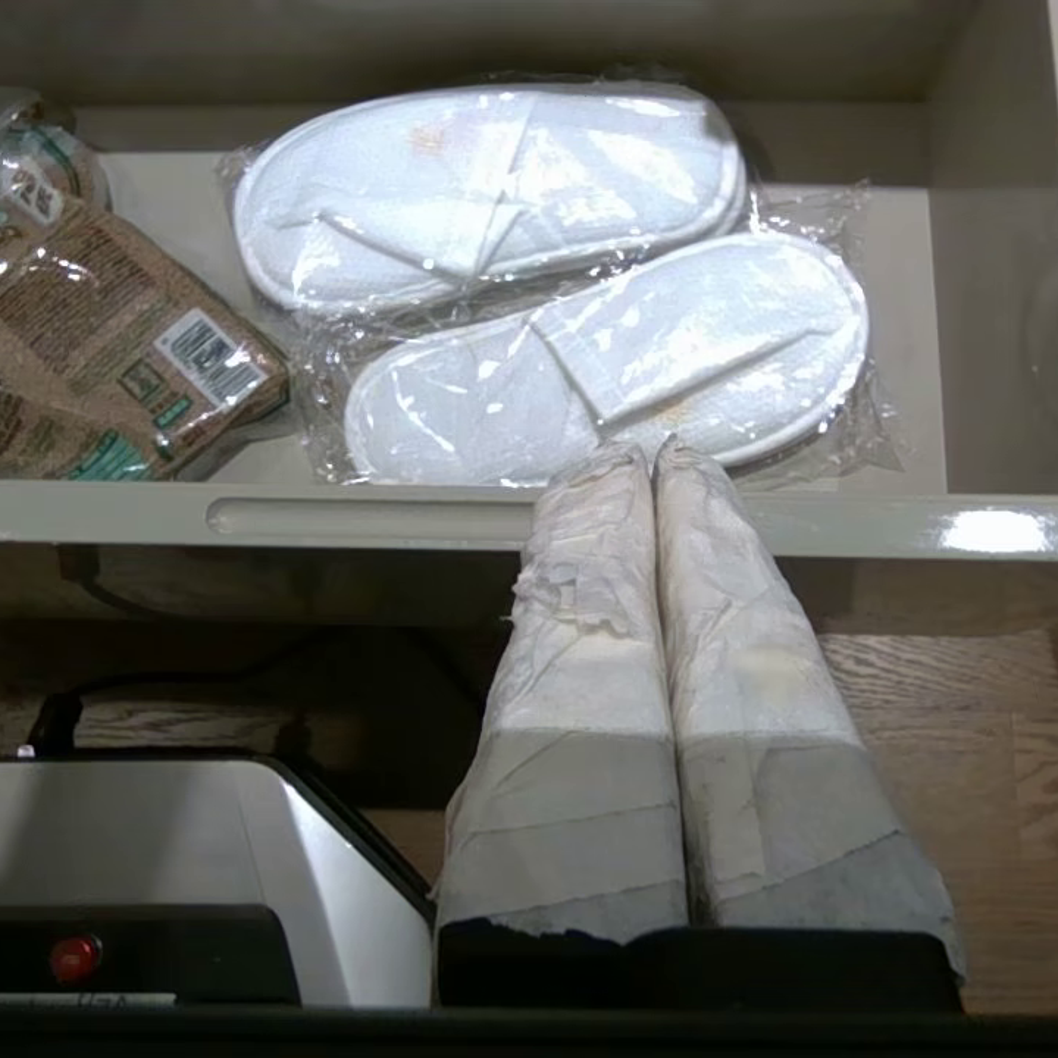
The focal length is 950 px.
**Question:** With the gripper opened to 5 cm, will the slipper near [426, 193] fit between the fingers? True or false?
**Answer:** false

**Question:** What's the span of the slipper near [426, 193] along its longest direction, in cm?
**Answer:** 27.8 cm

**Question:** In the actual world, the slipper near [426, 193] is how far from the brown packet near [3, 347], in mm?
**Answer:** 235 mm

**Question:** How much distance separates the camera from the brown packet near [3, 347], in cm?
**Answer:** 48.9 cm

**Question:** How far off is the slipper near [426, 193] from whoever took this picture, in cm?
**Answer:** 50.8 cm

